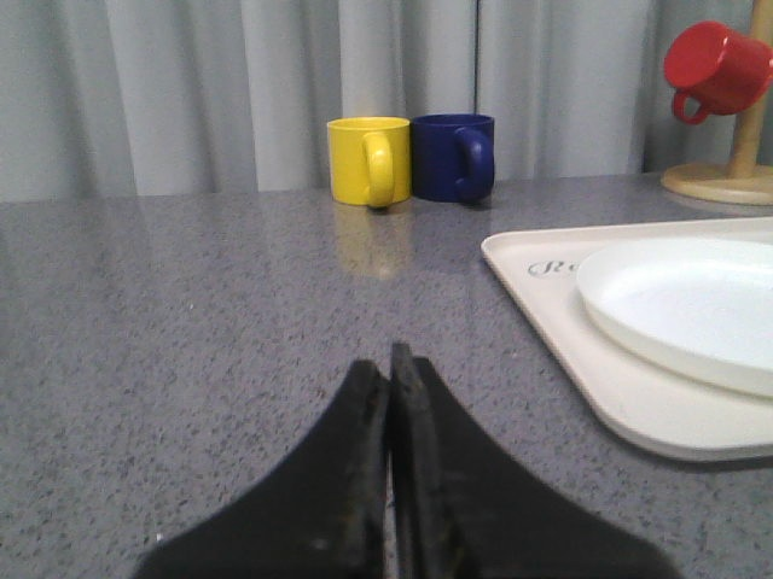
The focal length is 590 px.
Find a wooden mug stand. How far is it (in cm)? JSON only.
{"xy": [739, 181], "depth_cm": 60.9}
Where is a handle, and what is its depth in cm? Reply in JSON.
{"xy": [474, 187], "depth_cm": 57.9}
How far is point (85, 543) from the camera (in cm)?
20.8
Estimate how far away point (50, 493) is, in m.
0.232
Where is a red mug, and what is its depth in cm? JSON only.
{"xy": [718, 66], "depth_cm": 52.6}
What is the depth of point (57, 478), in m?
0.240
